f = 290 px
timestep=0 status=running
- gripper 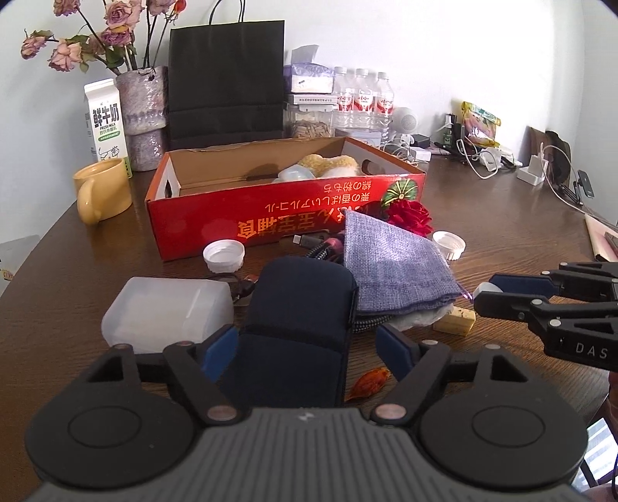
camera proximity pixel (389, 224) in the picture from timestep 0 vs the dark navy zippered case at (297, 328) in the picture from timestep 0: the dark navy zippered case at (297, 328) in the picture from timestep 0
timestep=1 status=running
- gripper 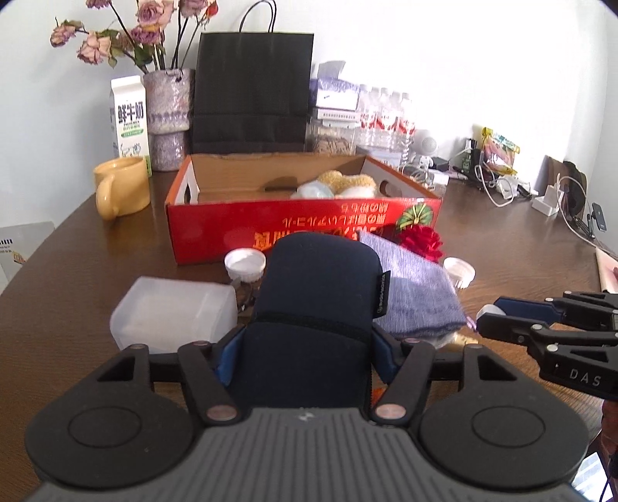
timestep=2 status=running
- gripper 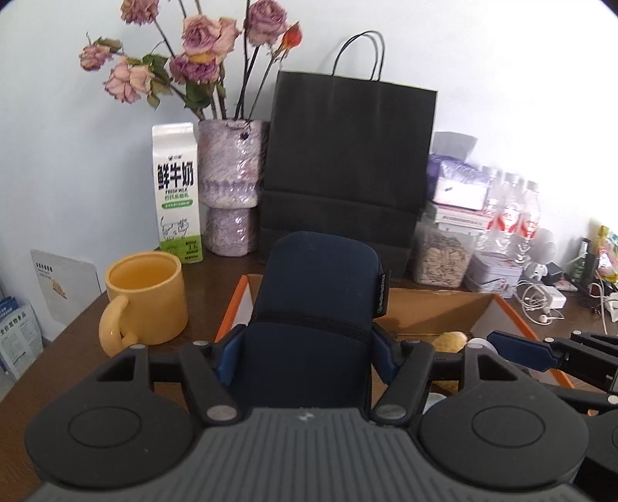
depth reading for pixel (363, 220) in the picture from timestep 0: 26.3 cm
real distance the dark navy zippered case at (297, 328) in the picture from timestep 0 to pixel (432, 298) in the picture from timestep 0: 9.9 cm
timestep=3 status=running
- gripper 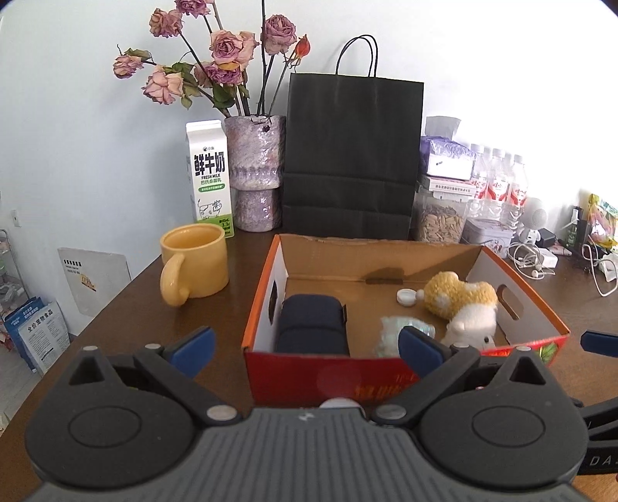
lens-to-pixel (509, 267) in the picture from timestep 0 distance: 29.4 cm
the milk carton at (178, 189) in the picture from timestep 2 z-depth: 41.0 cm
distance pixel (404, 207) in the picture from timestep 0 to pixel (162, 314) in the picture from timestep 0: 25.8 cm
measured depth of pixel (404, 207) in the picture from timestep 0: 30.2 cm
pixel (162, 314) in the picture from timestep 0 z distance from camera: 16.6 cm
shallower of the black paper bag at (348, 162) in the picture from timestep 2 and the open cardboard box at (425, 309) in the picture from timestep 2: the open cardboard box
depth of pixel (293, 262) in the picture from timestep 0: 20.8 cm
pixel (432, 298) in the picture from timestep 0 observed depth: 19.2 cm
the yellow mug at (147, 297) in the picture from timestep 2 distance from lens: 26.0 cm
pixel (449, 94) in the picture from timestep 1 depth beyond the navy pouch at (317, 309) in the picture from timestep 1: 57.3 cm
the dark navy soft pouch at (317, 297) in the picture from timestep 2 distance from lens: 13.4 cm
